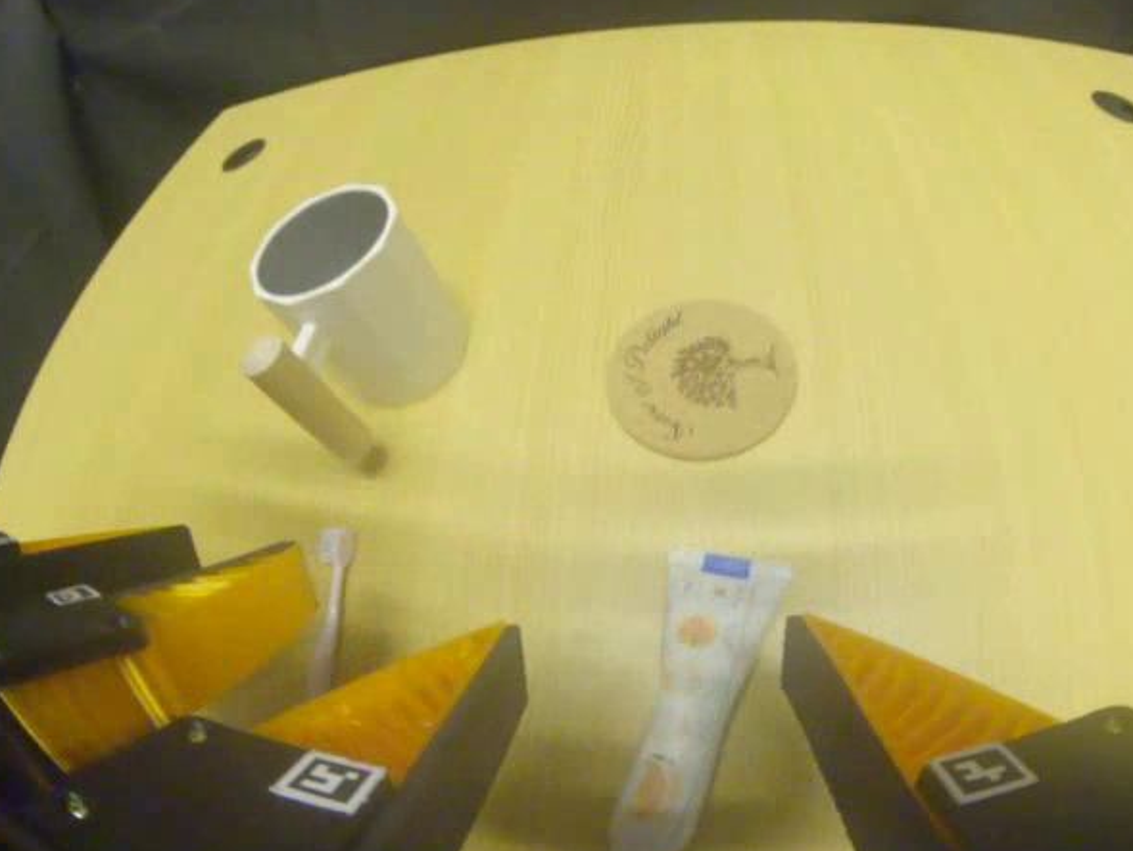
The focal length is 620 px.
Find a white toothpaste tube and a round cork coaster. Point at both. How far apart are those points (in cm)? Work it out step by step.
White toothpaste tube: at (724, 588), depth ≈ 22.1 cm
Round cork coaster: at (699, 367), depth ≈ 31.7 cm
Gap across the image ≈ 9.4 cm
Depth gap = 31.7 - 22.1 = 9.6 cm
Total distance = √(gap across the image² + depth gap²) = √(9.4² + 9.6²) = 13.4 cm
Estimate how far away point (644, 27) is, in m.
0.572
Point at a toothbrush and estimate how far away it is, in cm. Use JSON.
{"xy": [333, 550], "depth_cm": 26.0}
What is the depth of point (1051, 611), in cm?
22.1
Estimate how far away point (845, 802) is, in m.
0.088
